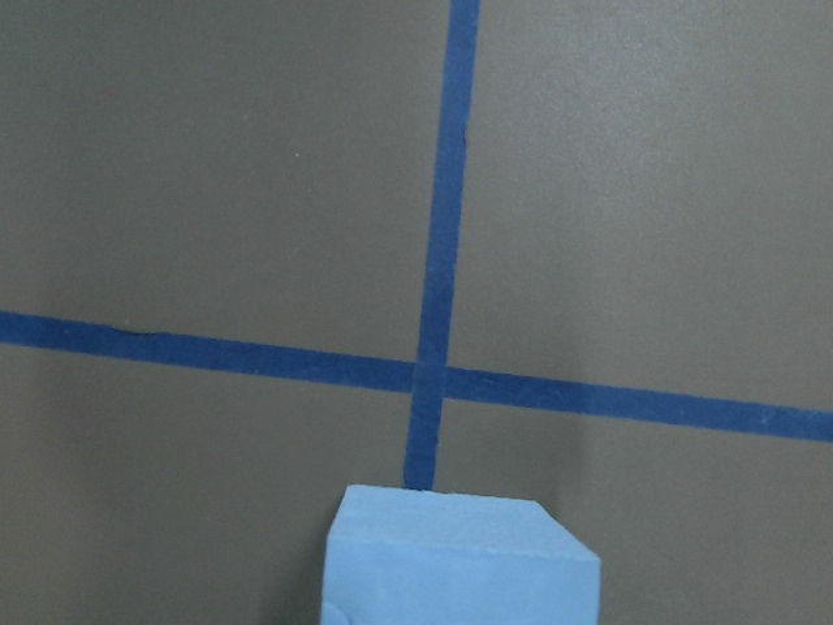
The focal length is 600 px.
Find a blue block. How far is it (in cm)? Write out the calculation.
Position in the image: (414, 556)
Endpoints: (327, 555), (595, 555)
Span in pixels = 595 - 327 = 268 px
Physical span ≈ 5.8 cm
Depth = focal length * physical span / span in pixels = 600 * 5.8 / 268 = 13.0 cm
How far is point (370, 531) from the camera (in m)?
0.134
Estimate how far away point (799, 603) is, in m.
0.187
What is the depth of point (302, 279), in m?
0.193
